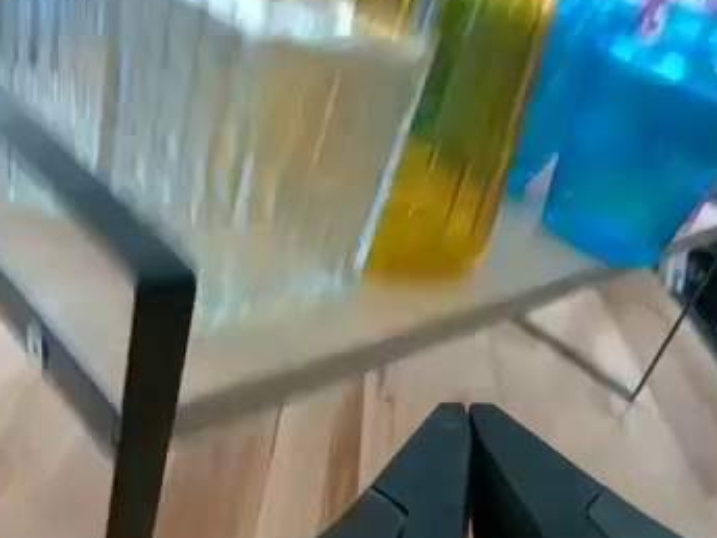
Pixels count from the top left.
pixel <278, 280> range from camera ... 16 centimetres
depth gap pixel <384, 409> vs pixel <711, 138> ... 14 centimetres
farther from viewpoint pixel <244, 92> vs pixel <597, 530> ... pixel <244, 92>
depth at pixel <442, 278> ... 21 centimetres
